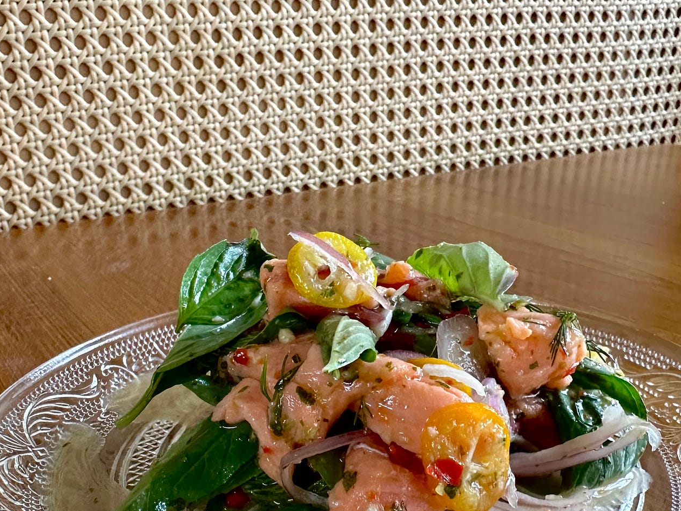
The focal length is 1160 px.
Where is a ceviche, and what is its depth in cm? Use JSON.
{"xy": [380, 406], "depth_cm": 29.4}
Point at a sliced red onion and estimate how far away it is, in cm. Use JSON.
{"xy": [585, 447], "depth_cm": 31.6}
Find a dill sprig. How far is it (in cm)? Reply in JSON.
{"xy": [278, 392], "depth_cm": 30.5}
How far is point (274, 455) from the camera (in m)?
0.31
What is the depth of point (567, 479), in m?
0.32
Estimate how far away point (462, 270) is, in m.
0.34
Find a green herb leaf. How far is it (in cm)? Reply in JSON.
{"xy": [210, 309], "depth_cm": 35.2}
